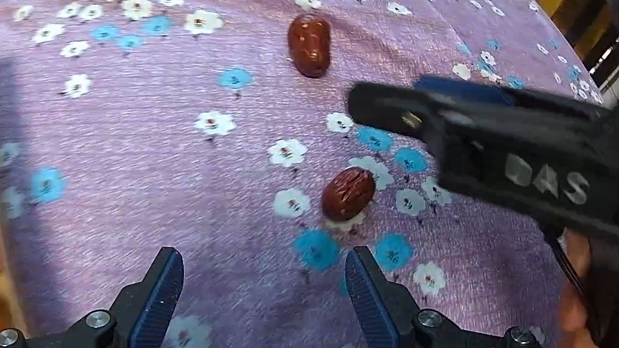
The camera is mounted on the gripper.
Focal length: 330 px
<question>Planning a pinch grasp: is the dried red date at pixel (308, 30) narrower than the 1 centimeter finger gap? Yes or no?</question>
<answer>no</answer>
<question>Which is more close to camera, the dried red date at pixel (308, 30) or the wrinkled red date at pixel (350, 189)?</question>
<answer>the wrinkled red date</answer>
<question>What's your best estimate of how long the wrinkled red date at pixel (350, 189) is?</question>
<answer>about 3.2 centimeters</answer>
